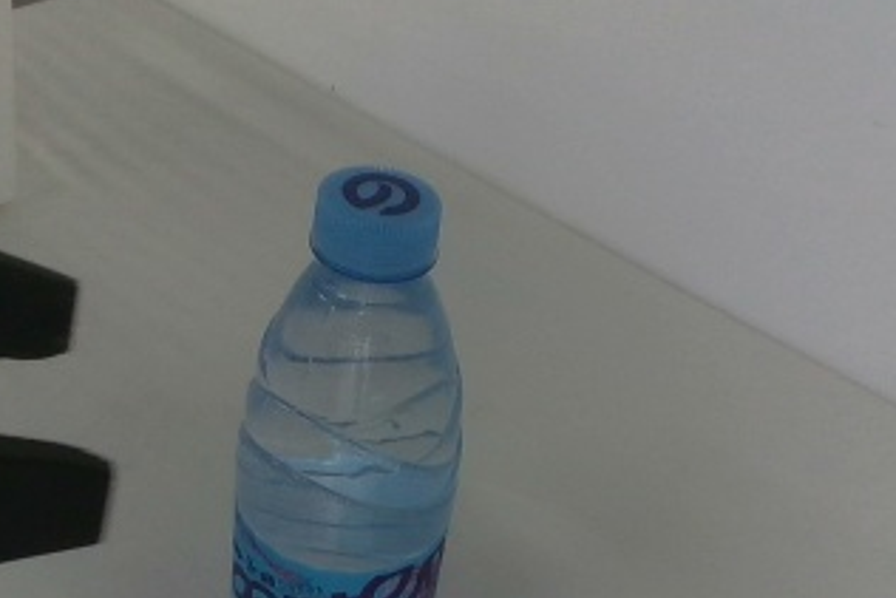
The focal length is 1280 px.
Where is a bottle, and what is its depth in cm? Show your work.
Pixel: (353, 412)
Opposite edges: (246, 421), (461, 435)
Size in pixels = sqrt((461 - 246)^2 + (435 - 421)^2) = 215 px
Actual size ≈ 5.9 cm
Depth = focal length * actual size / size in pixels = 1280 * 5.9 / 215 = 35.1 cm
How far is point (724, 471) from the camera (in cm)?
50.8
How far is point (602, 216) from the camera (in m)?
0.622
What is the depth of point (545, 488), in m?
0.487
